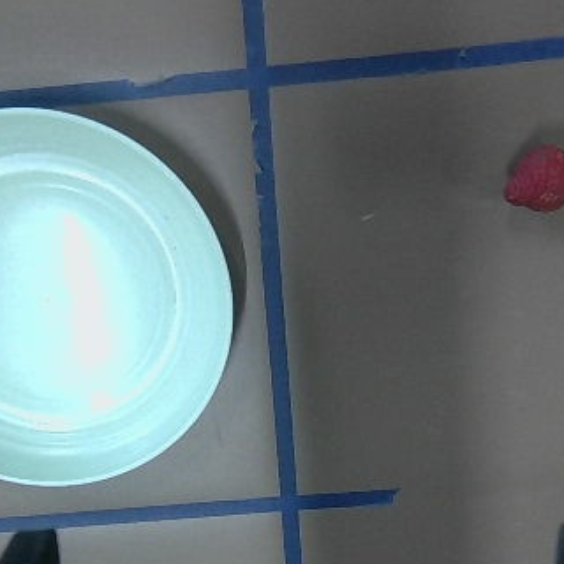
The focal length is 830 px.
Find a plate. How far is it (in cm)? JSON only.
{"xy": [39, 296], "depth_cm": 43.5}
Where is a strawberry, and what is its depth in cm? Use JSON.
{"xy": [547, 178], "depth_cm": 38.7}
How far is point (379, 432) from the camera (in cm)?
46.5
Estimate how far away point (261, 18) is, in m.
0.394
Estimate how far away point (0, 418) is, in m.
0.453
